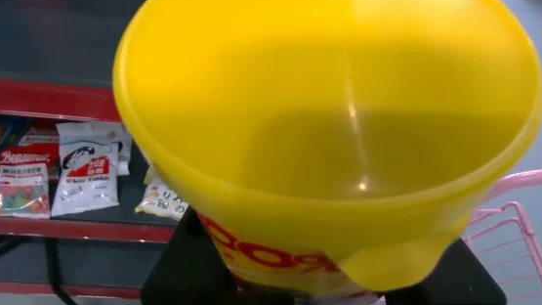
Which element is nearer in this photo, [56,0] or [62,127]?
[56,0]

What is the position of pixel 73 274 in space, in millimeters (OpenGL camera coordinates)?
(-609, -376, -993)

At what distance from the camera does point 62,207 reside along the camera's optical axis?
693mm

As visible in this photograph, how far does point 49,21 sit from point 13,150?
1.491 feet

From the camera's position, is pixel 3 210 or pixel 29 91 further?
pixel 3 210

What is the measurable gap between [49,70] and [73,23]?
9.5 cm

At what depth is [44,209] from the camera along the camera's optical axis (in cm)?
69.0

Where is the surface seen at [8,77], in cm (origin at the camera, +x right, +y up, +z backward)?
(-28.3, 8.1, -35.0)

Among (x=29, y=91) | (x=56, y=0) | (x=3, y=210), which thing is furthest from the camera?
(x=3, y=210)

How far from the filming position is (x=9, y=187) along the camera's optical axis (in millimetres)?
695

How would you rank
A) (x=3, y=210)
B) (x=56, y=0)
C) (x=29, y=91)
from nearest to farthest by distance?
1. (x=29, y=91)
2. (x=56, y=0)
3. (x=3, y=210)

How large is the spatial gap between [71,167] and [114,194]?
0.111m

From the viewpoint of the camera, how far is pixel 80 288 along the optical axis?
0.980 metres

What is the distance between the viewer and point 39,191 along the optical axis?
695 millimetres

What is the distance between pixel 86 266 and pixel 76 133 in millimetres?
494

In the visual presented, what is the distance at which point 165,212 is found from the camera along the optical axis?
69.4 centimetres

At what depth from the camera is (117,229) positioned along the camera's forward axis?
69.9 cm

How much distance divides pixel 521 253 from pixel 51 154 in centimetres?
162.6

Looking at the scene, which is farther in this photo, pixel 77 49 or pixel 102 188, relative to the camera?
pixel 102 188

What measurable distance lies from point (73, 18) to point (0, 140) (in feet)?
1.655

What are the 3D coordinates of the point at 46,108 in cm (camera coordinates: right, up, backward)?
(-25.0, 4.8, -35.9)

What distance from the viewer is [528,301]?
1.155 m

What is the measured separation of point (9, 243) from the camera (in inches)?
39.86
